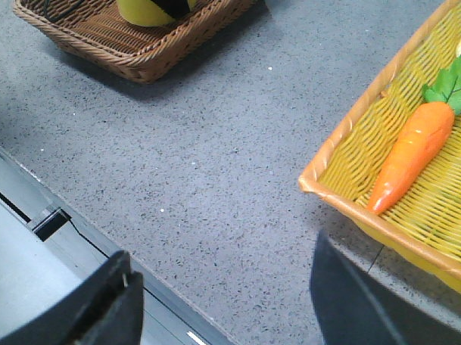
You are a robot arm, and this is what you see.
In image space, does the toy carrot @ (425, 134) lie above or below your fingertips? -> above
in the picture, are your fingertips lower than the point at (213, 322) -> no
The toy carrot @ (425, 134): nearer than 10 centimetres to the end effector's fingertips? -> no
